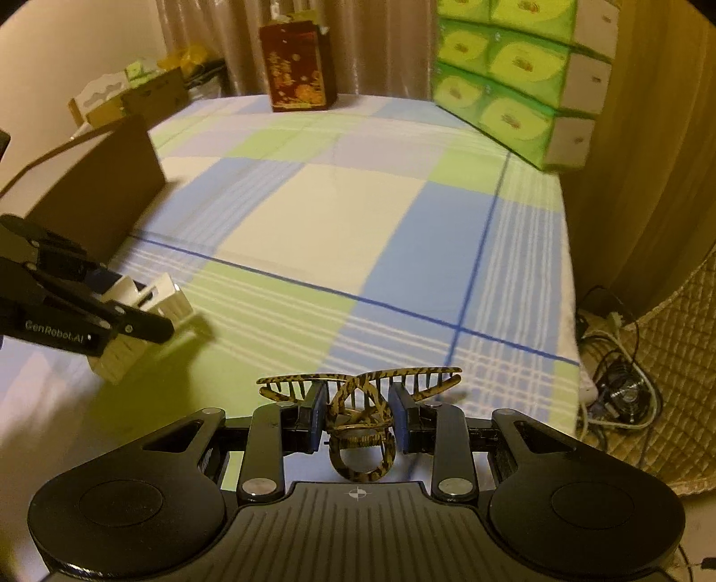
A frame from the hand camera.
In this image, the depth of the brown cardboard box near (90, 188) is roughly 248 millimeters.
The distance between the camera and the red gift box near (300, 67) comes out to 426 millimeters.
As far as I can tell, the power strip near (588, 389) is 435 millimeters from the camera.
